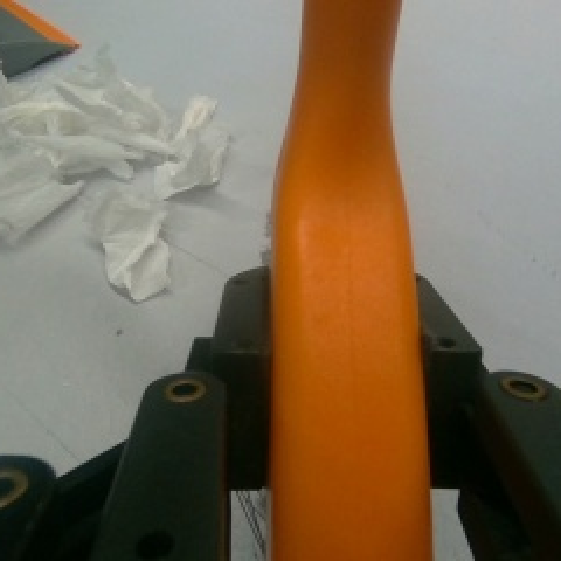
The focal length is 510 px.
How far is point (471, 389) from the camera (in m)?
0.076
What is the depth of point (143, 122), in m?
0.270
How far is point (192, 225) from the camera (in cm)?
24.5
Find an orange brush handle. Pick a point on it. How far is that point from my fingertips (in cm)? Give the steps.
Where the fingertips would meet: pixel (317, 309), depth: about 11.2 cm
Orange brush handle: pixel (349, 475), depth: about 6.9 cm
Forward = object depth - fingertip depth = 6.9 - 11.2 = -4.3 cm
Right of the fingertips: about 0.1 cm
Down from the fingertips: about 2.0 cm
Distance = sqrt(forward^2 + right^2 + down^2) = sqrt((-4.3)^2 + 0.1^2 + 2.0^2) = 4.7 cm
